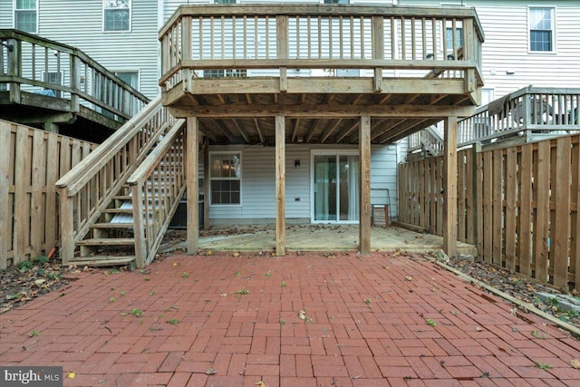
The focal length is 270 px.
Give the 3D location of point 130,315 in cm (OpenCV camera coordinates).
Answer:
(-151, 116, 257)

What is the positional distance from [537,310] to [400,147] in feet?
21.1

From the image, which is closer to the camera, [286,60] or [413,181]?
[286,60]

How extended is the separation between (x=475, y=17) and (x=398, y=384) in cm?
519

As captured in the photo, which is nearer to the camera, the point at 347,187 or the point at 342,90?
the point at 342,90

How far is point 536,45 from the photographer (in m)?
9.27

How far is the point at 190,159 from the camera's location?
4750 mm

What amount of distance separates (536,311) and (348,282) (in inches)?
73.2

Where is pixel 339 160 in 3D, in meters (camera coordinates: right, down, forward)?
(1.51, -0.99, 8.28)

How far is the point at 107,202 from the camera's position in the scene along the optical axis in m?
4.73

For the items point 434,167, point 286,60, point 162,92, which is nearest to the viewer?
point 286,60

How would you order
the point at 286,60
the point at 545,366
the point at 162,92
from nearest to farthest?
the point at 545,366 < the point at 286,60 < the point at 162,92

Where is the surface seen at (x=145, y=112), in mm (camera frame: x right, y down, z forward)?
(-3144, -1754, 5910)

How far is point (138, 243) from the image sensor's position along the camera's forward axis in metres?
3.91

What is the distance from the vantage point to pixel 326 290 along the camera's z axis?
10.5ft

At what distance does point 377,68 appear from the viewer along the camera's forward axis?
4.16 meters

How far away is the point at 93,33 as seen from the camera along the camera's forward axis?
9125mm

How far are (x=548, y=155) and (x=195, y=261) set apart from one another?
16.8 feet

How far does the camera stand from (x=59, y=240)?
14.8ft

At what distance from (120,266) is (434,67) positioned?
5.57 metres

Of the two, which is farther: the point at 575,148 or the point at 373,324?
the point at 575,148

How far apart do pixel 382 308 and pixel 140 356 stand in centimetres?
216

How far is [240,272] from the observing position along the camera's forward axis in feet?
12.7
